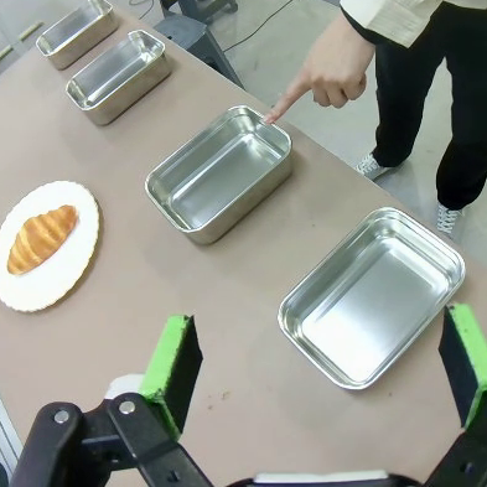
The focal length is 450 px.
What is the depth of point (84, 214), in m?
0.624
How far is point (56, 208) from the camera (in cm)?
64.8
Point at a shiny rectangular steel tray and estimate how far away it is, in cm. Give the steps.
Position in the image: (377, 291)
Edges: (310, 359), (433, 236)
Apparent span = √((433 - 310)² + (359 - 236)²) = 174 px
True span ≈ 18.9 cm
Depth = focal length · true span / apparent span = 450 · 18.9 / 174 = 48.9 cm
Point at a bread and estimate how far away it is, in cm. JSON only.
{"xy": [43, 233], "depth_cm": 59.6}
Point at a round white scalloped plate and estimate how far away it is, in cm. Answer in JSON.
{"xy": [30, 291], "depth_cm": 57.3}
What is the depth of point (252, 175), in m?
0.617
